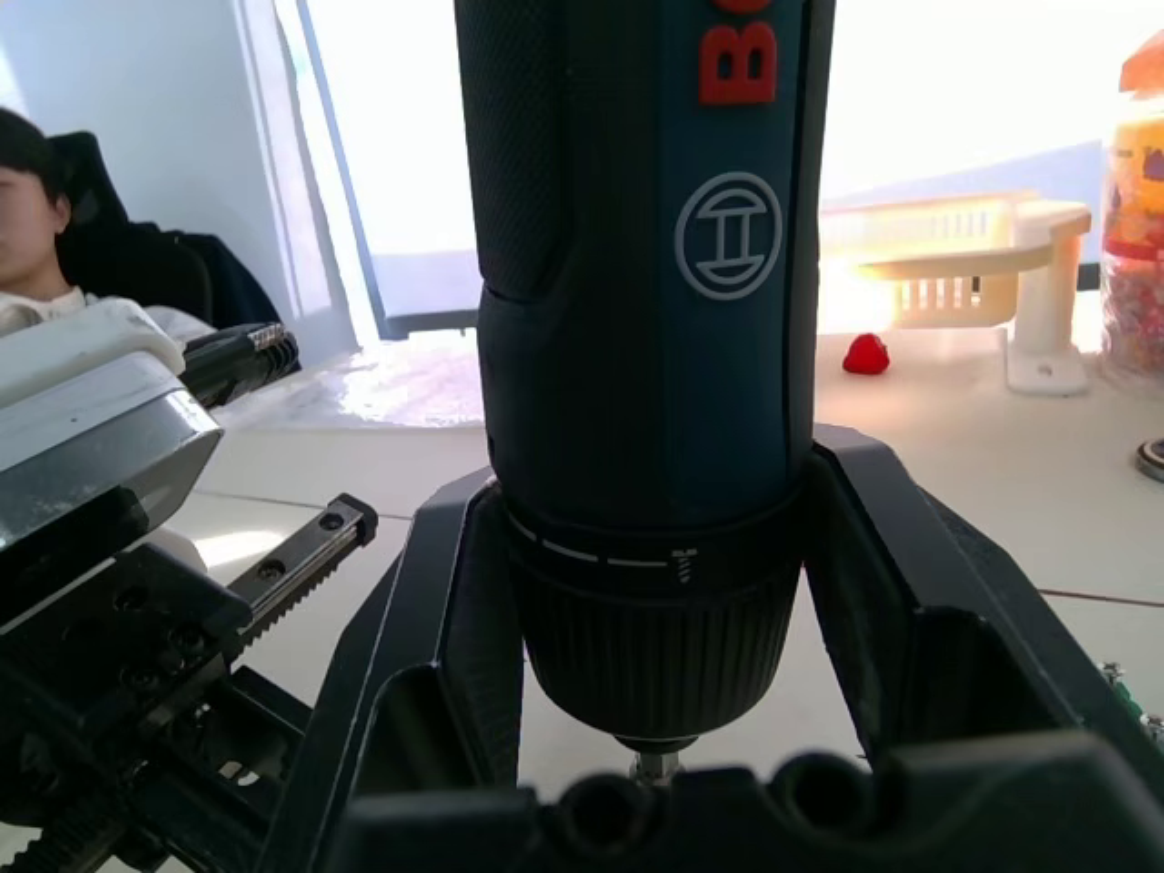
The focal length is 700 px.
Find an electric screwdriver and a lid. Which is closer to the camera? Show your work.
Electric screwdriver: pixel (644, 131), depth ≈ 6.4 cm
Lid: pixel (1146, 64), depth ≈ 37.7 cm
Compare the depths: 6.4 < 37.7
Answer: electric screwdriver
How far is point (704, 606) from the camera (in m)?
0.082
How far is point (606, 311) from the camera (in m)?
0.069
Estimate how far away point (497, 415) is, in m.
0.082
